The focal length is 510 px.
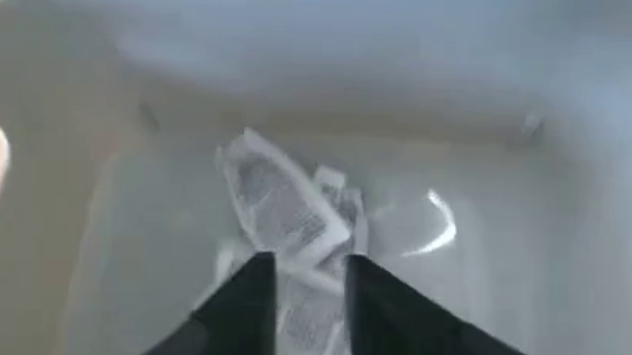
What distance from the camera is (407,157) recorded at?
0.636ft

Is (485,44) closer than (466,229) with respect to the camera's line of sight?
Yes

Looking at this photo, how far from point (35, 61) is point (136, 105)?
0.046m

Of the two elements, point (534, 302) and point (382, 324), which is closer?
point (382, 324)

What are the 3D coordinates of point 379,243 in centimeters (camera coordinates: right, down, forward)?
(2.2, 2.3, 18.0)

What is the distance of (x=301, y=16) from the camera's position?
0.154 metres

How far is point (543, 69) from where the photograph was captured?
0.533ft

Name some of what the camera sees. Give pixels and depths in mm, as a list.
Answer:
- little (307, 277): 171 mm

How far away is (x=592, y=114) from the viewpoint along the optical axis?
0.552 ft

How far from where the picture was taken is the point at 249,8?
0.153m

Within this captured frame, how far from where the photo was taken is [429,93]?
0.598 ft

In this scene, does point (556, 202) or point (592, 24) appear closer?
point (592, 24)

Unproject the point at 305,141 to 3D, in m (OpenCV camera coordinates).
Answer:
(-0.005, -0.014, 0.200)

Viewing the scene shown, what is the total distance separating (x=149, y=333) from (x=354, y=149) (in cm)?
10.1

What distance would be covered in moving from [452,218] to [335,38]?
7.5 centimetres

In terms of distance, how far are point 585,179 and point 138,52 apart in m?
0.162

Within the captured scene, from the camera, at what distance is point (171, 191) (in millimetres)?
196

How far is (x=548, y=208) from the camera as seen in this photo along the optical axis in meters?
0.184
